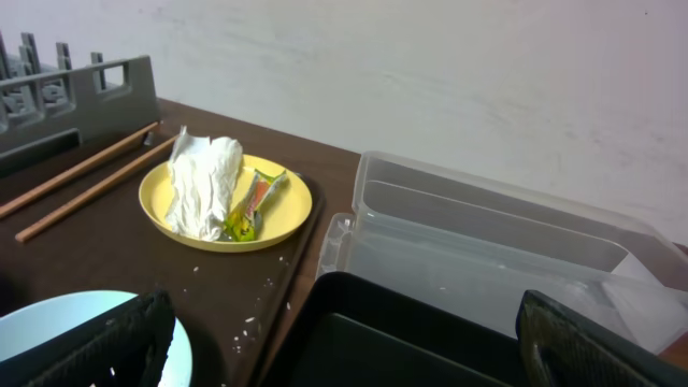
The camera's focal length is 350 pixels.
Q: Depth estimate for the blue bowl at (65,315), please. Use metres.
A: 0.21
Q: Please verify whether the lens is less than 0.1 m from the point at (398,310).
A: no
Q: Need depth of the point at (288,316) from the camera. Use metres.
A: 0.29
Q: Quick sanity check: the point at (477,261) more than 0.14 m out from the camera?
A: yes
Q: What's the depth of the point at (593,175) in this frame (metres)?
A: 0.56
